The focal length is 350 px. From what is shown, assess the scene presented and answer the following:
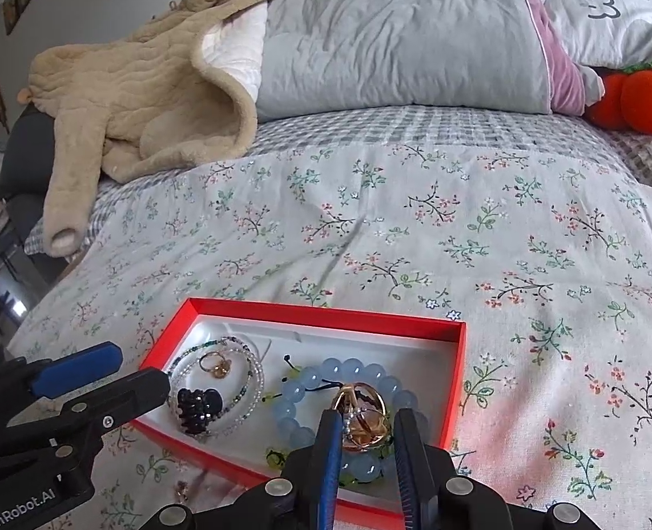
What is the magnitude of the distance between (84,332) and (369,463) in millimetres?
365

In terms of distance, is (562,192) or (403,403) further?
(562,192)

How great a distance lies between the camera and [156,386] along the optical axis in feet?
0.452

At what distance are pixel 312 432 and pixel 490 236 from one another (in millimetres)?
252

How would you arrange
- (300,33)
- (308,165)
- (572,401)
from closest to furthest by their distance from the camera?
(572,401) < (308,165) < (300,33)

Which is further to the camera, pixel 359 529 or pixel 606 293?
pixel 606 293

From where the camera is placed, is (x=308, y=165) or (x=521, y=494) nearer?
(x=521, y=494)

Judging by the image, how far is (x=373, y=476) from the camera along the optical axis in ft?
0.375

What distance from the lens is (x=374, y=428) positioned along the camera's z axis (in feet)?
0.428

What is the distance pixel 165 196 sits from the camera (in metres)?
0.533

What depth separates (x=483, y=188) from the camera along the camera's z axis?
331mm

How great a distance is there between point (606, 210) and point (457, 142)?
195mm

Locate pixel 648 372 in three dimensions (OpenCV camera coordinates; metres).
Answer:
(0.201, 0.056, 0.143)

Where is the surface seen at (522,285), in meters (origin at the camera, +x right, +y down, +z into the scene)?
(0.142, 0.010, 0.229)

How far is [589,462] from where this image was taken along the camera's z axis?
0.119 m

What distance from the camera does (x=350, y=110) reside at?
0.677m

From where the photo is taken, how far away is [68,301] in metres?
0.407

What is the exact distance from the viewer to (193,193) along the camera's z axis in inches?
19.67

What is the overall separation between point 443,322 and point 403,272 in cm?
11.9

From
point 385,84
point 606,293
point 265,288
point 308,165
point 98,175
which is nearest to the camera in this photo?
point 606,293

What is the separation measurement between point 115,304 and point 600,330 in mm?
457

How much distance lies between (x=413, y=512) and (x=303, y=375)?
0.365ft

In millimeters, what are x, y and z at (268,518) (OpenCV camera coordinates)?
(-14, 51, 58)
